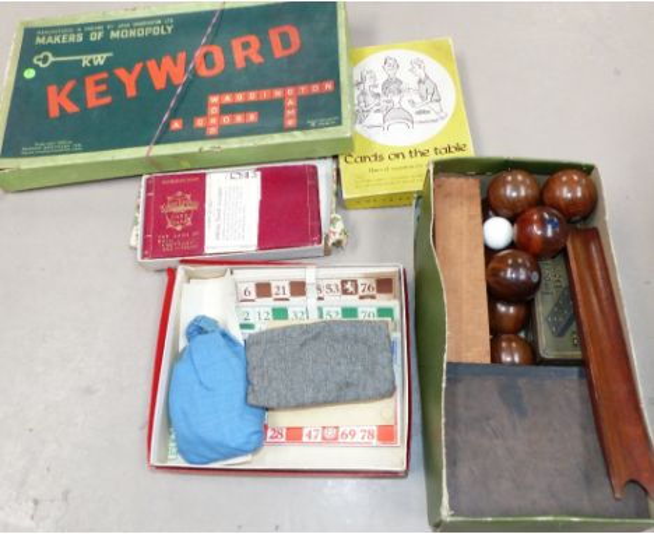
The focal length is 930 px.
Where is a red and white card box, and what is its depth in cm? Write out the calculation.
Position in the image: (302, 428)
Endpoints: (162, 308), (408, 417)
Apparent size = √((408 − 162)² + (417 − 308)²) = 269 px
True size ≈ 28.2 cm
Distance = focal length × true size / apparent size = 930 × 28.2 / 269 = 97.5 cm
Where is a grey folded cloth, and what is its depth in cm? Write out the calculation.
Position in the image: (319, 364)
Endpoints: (248, 371), (391, 357)
Apparent size = √((391 − 248)² + (371 − 357)²) = 144 px
True size ≈ 15.1 cm
Distance = focal length × true size / apparent size = 930 × 15.1 / 144 = 97.5 cm
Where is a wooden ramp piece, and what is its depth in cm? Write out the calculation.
Position in the image: (461, 267)
Endpoints: (454, 178), (471, 362)
Apparent size = √((471 − 454)² + (362 − 178)²) = 185 px
True size ≈ 18.8 cm
Distance = focal length × true size / apparent size = 930 × 18.8 / 185 = 94.5 cm
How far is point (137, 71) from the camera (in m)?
1.119
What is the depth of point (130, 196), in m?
1.112
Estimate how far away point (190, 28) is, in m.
1.136
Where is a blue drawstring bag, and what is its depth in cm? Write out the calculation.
Position in the image: (213, 397)
Endpoints: (203, 316), (220, 460)
Apparent size = √((220 − 203)² + (460 − 316)²) = 145 px
True size ≈ 14.8 cm
Distance = focal length × true size / apparent size = 930 × 14.8 / 145 = 94.9 cm
